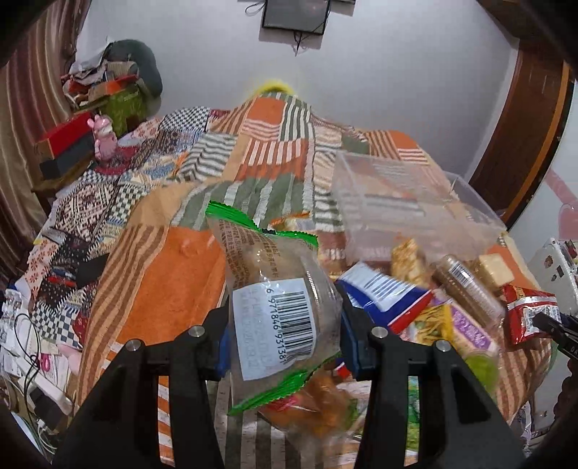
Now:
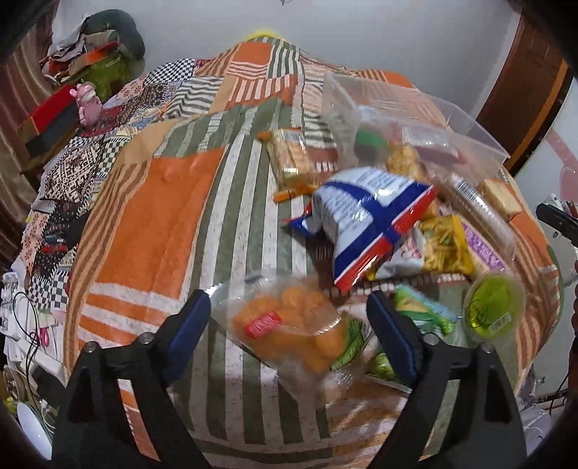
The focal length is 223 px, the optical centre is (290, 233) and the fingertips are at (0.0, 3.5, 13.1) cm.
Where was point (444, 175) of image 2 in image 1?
[442, 260]
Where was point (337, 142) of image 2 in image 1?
[345, 226]
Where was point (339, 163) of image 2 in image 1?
[346, 249]
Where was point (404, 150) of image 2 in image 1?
[409, 244]
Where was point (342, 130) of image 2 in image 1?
[350, 211]
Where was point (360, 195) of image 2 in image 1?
[364, 301]
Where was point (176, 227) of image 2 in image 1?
[197, 308]
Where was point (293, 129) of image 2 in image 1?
[305, 216]
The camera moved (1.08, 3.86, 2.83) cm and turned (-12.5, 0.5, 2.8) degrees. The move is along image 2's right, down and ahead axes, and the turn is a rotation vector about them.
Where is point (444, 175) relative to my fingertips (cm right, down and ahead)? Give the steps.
Match in image 1: (442, 260)
Lens distortion: too large to triangulate
Depth ≈ 22.7 cm
Right of the camera ≈ 19.7 cm
Down from the camera ≈ -7.4 cm
Offset = (right, down, depth) − fingertips = (19.7, -7.4, 22.7) − (0.0, 3.5, 13.1) = (19.7, -10.9, 9.6) cm
Between the fingers? no
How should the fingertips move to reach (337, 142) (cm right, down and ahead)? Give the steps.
Match in image 1: (345, 226)
Lens distortion: too large to triangulate
Depth ≈ 23.9 cm
Right of the camera ≈ 5.5 cm
Down from the camera ≈ -10.6 cm
Offset = (right, down, depth) − fingertips = (5.5, -10.6, 23.9) − (0.0, 3.5, 13.1) = (5.5, -14.1, 10.8) cm
Between the fingers? no
